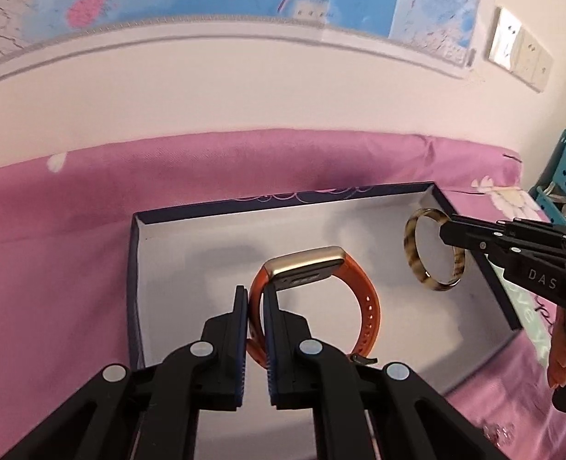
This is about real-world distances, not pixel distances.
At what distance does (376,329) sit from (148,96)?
24.6 centimetres

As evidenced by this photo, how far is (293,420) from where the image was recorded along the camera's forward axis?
0.482 ft

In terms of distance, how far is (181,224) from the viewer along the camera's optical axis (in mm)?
209

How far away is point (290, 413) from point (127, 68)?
0.936 ft

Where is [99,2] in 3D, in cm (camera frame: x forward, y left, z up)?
(12.8, 13.5, 17.5)

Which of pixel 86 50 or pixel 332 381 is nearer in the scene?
pixel 332 381

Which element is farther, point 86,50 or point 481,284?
point 481,284

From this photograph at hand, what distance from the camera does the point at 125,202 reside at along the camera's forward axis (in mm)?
243

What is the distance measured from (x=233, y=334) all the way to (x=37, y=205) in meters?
0.26

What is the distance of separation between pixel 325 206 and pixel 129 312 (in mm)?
179

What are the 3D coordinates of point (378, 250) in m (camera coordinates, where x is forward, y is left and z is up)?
(0.243, -0.085, -0.019)

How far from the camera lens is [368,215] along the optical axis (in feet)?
0.88

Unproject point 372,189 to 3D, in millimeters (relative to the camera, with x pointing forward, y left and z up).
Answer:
(255, -84, 37)

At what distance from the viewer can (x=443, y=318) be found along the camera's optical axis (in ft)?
0.69

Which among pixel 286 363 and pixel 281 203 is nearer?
pixel 286 363

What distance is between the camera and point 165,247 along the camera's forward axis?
0.21 meters

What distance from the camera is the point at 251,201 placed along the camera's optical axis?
219mm

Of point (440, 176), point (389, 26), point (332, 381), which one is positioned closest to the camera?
point (332, 381)

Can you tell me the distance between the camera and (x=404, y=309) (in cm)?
21.0

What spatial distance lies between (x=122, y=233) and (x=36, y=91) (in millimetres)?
161

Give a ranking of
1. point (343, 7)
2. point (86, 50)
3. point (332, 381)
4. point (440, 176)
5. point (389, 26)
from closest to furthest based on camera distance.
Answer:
point (332, 381), point (86, 50), point (343, 7), point (389, 26), point (440, 176)

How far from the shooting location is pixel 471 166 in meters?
0.39

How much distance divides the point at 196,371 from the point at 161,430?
24 millimetres
